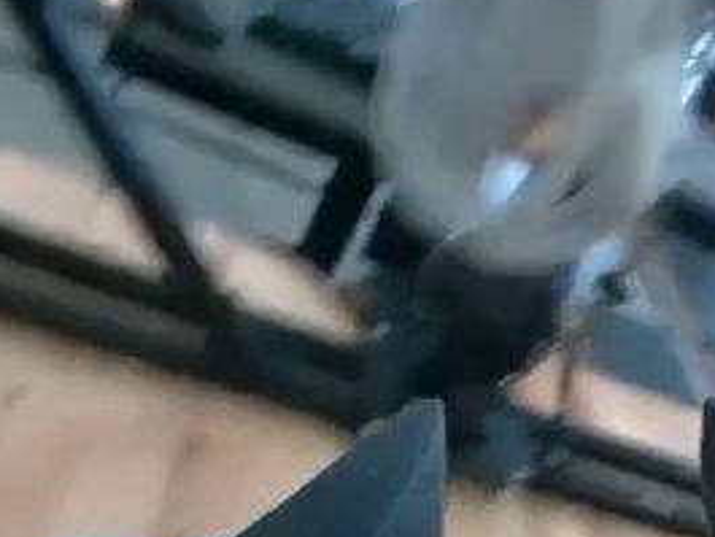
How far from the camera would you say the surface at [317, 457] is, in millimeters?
About 555mm.
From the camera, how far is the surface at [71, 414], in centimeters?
It's roughly 51.2cm from the lens.
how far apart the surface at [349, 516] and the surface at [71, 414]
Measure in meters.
About 0.469m.
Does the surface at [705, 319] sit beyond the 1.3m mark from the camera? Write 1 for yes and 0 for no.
1
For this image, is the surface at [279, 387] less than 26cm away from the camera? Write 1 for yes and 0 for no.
0
